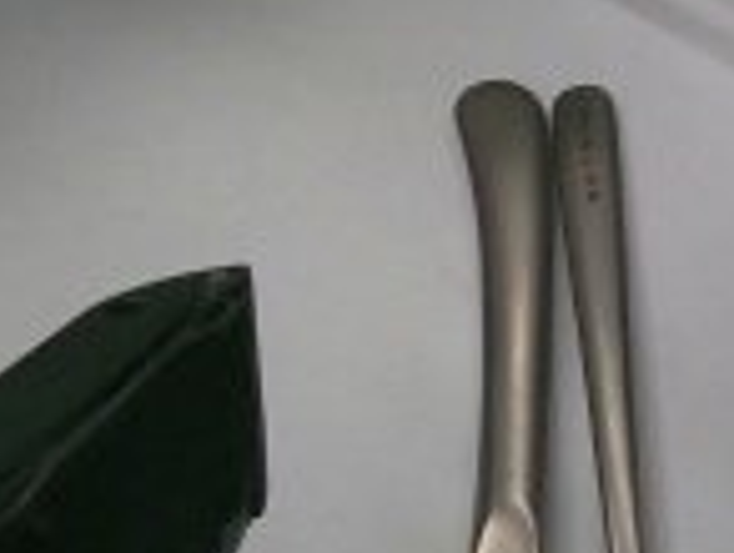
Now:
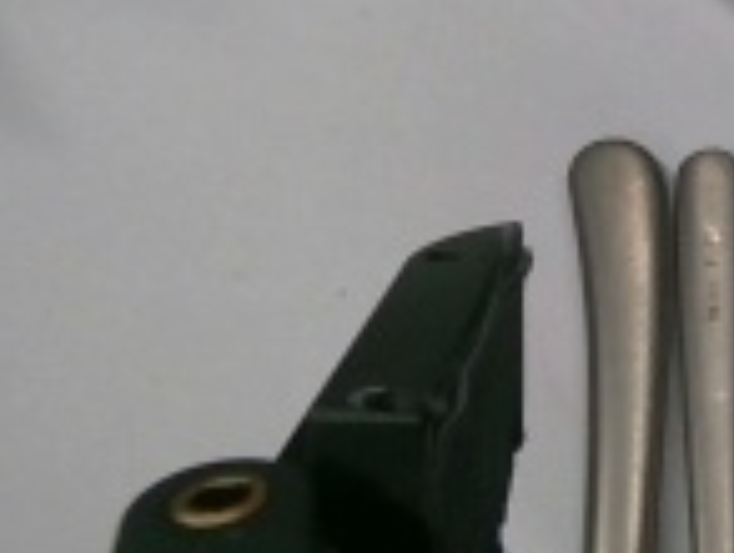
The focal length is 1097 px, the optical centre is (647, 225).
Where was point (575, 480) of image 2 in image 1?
[471, 339]
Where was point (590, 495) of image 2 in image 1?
[486, 345]
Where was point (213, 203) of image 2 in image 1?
[113, 163]
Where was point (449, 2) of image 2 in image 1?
[340, 3]
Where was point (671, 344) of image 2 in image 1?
[555, 230]
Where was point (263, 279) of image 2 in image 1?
[164, 216]
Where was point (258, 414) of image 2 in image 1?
hidden
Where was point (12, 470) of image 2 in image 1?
out of view
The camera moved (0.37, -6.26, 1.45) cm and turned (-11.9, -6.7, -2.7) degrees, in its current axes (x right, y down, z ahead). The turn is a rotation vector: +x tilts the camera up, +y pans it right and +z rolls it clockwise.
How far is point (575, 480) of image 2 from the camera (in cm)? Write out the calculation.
Match in image 1: (471, 339)
Lens distortion: small
With the camera's turn undone = (471, 339) rotated by (11.9, 6.7, 2.7) degrees = (601, 105)
Disparity in y = 105 - 480 = -375 px
Pixels from centre = 105 - 225 = -120 px
Depth = (focal length · move down - pixels from centre · move ahead) / disparity = (1097 · (-6.26) - (-120) · 1.45) / (-375) = (-6867.22 - (-174)) / (-375) = -6693.22 / (-375) = 17.8 cm
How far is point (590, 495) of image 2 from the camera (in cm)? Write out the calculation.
Match in image 1: (486, 345)
Lens distortion: small
With the camera's turn undone = (486, 345) rotated by (11.9, 6.7, 2.7) degrees = (616, 111)
Disparity in y = 111 - 495 = -384 px
Pixels from centre = 111 - 225 = -114 px
Depth = (focal length · move down - pixels from centre · move ahead) / disparity = (1097 · (-6.26) - (-114) · 1.45) / (-384) = (-6867.22 - (-165.3)) / (-384) = -6701.92 / (-384) = 17.5 cm
